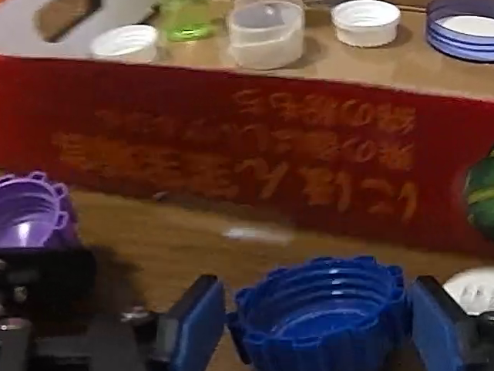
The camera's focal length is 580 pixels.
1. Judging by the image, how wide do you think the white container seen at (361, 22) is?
Roughly 4 centimetres
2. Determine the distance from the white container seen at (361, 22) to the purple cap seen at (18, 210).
Roughly 23 centimetres
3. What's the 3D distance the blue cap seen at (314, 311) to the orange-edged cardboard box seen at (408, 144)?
Roughly 6 centimetres
